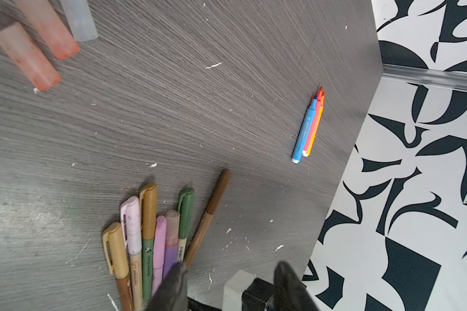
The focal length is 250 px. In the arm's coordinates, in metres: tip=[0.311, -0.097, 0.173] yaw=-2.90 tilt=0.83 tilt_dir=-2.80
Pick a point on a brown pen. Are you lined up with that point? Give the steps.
Brown pen: pixel (113, 239)
Spot straight below the gripper: (75, 149)
Error right in the picture ≈ 0.010 m
Error up in the picture ≈ -0.087 m
Picture right, in the arm's axes = (cos(yaw), sin(yaw)) = (cos(-2.90), sin(-2.90)) = (-0.971, -0.239)
Picture up, in the arm's axes = (-sin(yaw), cos(yaw)) = (0.239, -0.971)
Move = error right × picture right + error up × picture up = 0.010 × (-0.971, -0.239) + (-0.087) × (0.239, -0.971) = (-0.031, 0.082) m
Goal = tip + move = (0.311, -0.097) + (-0.031, 0.082) = (0.280, -0.015) m
Length of the move = √((-0.031)² + 0.082²) = 0.088 m
Lined up (within 0.02 m)? 0.088 ≥ 0.02, so no
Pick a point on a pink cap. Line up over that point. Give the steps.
Pink cap: pixel (12, 38)
Spot straight below the gripper: (75, 149)
Error right in the picture ≈ -0.020 m
Error up in the picture ≈ 0.076 m
Picture right, in the arm's axes = (cos(yaw), sin(yaw)) = (cos(-2.90), sin(-2.90)) = (-0.971, -0.239)
Picture up, in the arm's axes = (-sin(yaw), cos(yaw)) = (0.239, -0.971)
Move = error right × picture right + error up × picture up = -0.020 × (-0.971, -0.239) + 0.076 × (0.239, -0.971) = (0.038, -0.069) m
Goal = tip + move = (0.311, -0.097) + (0.038, -0.069) = (0.349, -0.166) m
Length of the move = √(0.038² + (-0.069)²) = 0.079 m
Lined up before the move (within 0.02 m)? 0.079 ≥ 0.02, so no
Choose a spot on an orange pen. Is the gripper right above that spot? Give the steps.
Orange pen: pixel (321, 93)
Spot straight below the gripper: (75, 149)
Error right in the picture ≈ 0.416 m
Error up in the picture ≈ -0.033 m, ignoring height (the point only appears above the landing spot because of the viewpoint)
Picture right, in the arm's axes = (cos(yaw), sin(yaw)) = (cos(-2.90), sin(-2.90)) = (-0.971, -0.239)
Picture up, in the arm's axes = (-sin(yaw), cos(yaw)) = (0.239, -0.971)
Move = error right × picture right + error up × picture up = 0.416 × (-0.971, -0.239) + (-0.033) × (0.239, -0.971) = (-0.412, -0.067) m
Goal = tip + move = (0.311, -0.097) + (-0.412, -0.067) = (-0.101, -0.164) m
Length of the move = √((-0.412)² + (-0.067)²) = 0.417 m
Lined up (within 0.02 m)? 0.417 ≥ 0.02, so no
